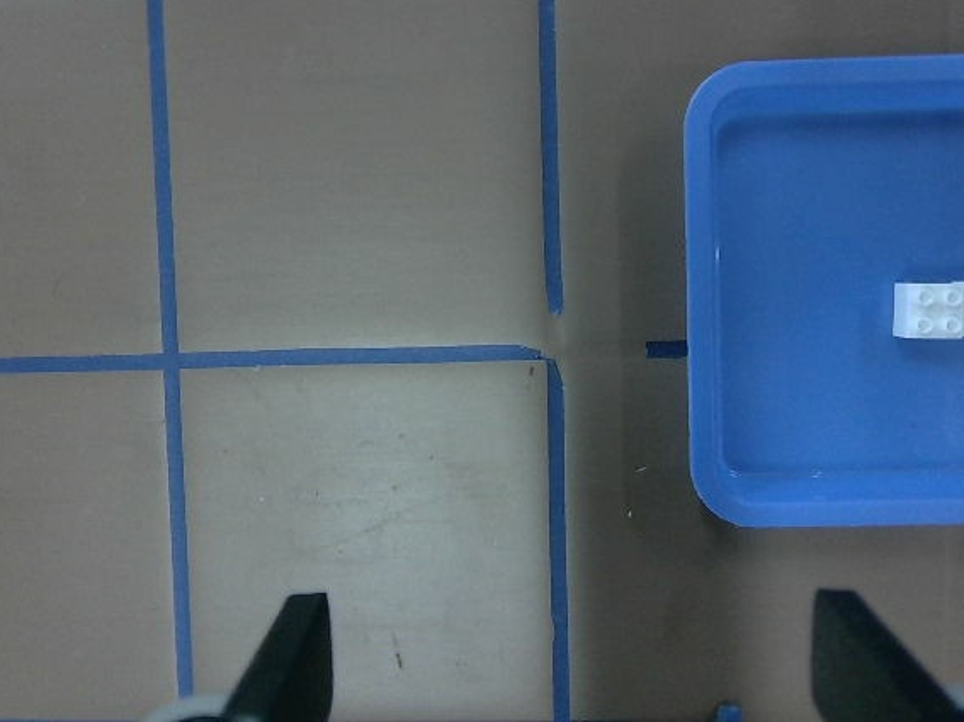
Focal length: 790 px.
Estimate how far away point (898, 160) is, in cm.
47.1
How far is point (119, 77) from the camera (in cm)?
48.7
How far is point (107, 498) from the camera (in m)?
0.50
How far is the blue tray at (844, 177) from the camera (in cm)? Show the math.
Physical span: about 26.2 cm
Opposite edges: (868, 60), (876, 524)
Span in the image = sqrt((876 - 868)^2 + (524 - 60)^2) = 464 px
Distance from the camera = focal length * physical span / span in the image = 790 * 26.2 / 464 = 44.6 cm
